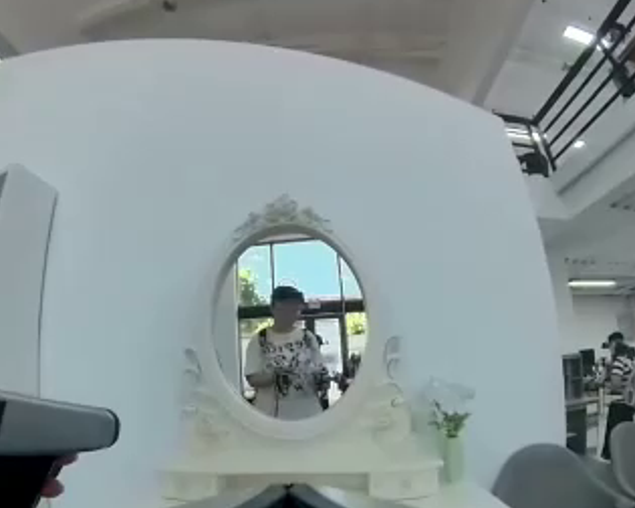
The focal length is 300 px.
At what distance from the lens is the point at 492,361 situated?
83.9 cm

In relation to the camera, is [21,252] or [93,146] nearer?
[21,252]

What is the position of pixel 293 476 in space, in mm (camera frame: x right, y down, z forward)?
(-51, 541, 615)

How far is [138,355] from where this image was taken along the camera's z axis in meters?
0.823

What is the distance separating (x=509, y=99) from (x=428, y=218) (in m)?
4.599

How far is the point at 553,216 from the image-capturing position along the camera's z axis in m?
2.701

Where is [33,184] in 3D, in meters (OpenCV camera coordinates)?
(-1.117, -0.350, 0.960)

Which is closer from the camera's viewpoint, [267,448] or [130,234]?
[267,448]

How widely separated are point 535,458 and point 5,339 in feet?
5.952

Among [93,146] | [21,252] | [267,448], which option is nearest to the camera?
[267,448]

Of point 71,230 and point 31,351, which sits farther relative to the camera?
point 71,230

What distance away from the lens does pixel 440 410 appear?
0.662 meters

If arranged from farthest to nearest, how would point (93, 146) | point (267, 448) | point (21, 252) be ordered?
point (93, 146)
point (21, 252)
point (267, 448)

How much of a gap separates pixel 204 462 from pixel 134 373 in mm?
364

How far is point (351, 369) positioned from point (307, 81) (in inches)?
43.40

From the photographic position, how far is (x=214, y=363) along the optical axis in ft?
2.585

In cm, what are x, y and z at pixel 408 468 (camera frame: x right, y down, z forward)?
(23.4, 50.2, 60.6)

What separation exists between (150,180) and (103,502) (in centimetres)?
116.1

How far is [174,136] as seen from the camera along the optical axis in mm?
1115

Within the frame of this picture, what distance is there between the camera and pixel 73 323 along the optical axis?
87.1 centimetres

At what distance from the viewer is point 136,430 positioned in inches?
28.98

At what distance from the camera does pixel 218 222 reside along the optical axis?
3.191 feet

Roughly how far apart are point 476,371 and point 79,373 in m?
1.308
